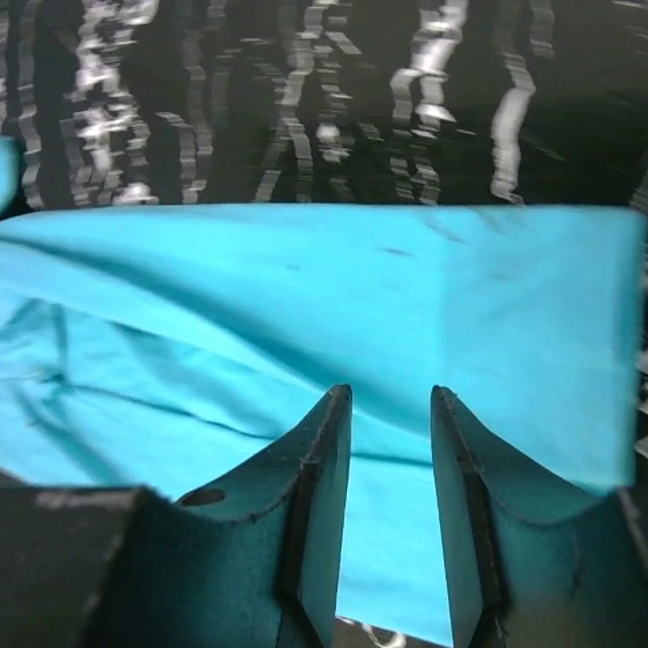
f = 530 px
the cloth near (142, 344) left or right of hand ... left
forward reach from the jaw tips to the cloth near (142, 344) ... 0.117 m
